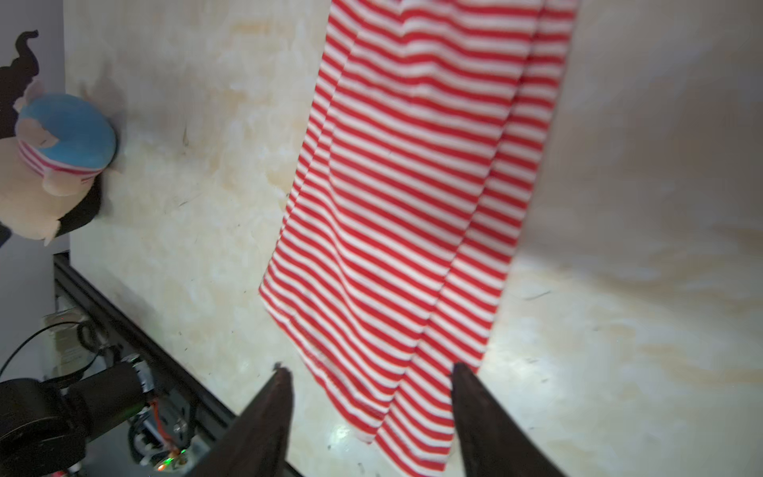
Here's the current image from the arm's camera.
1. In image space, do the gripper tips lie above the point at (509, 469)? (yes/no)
Yes
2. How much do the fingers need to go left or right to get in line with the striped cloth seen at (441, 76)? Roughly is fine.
Right: 4 centimeters
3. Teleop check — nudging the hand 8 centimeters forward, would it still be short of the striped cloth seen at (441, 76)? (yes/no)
Yes
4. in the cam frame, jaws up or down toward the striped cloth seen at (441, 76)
Up
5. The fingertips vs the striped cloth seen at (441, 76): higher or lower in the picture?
Lower
